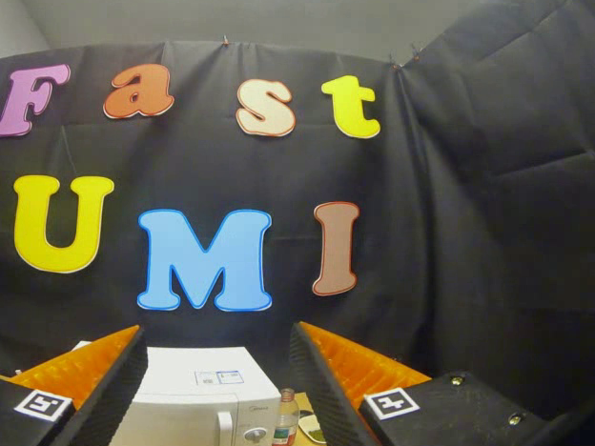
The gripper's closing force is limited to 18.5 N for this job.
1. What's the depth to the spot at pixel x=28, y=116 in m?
The camera sees the spot at pixel x=28, y=116 at a depth of 0.658 m.
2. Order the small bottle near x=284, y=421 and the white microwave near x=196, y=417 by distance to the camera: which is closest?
In the depth comparison of the small bottle near x=284, y=421 and the white microwave near x=196, y=417, the closer one is the white microwave.
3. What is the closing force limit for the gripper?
The closing force limit is 18.5 N.
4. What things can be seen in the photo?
Colourful letters, a black cloth backdrop, a white microwave, a bottle and two gripper fingers.
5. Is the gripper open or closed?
The gripper is open, with its two fingers apart.
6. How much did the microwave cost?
The photo can't show what the microwave cost.
